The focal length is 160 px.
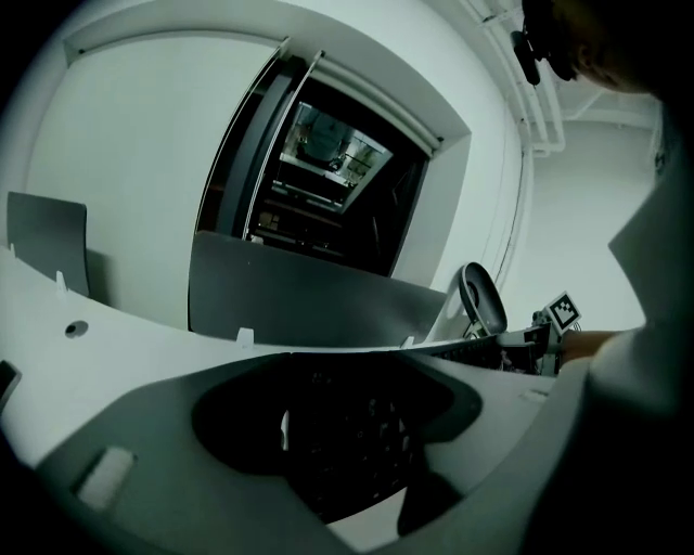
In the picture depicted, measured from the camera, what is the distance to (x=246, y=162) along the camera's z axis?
407 millimetres

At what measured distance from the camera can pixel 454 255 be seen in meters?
0.677

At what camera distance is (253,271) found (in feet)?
0.996

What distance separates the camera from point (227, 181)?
398 mm

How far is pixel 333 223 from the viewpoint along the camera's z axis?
133.8cm

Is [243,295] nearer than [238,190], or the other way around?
[243,295]

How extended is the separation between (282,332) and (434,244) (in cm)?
67.5

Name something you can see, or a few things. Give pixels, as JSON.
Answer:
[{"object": "dark keys", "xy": [354, 434]}]

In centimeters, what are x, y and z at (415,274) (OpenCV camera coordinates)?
(33.4, -0.6, 72.6)

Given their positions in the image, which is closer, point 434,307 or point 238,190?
point 238,190

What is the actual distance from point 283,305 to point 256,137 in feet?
1.728

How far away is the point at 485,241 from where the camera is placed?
2.677ft

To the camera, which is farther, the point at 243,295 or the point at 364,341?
the point at 364,341

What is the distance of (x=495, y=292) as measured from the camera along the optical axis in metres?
0.754

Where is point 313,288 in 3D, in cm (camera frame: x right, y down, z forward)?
(-6.8, 2.9, 37.0)

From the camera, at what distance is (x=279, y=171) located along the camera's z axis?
1288 mm

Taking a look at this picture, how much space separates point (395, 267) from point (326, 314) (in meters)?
0.561

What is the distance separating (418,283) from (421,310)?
0.187 m
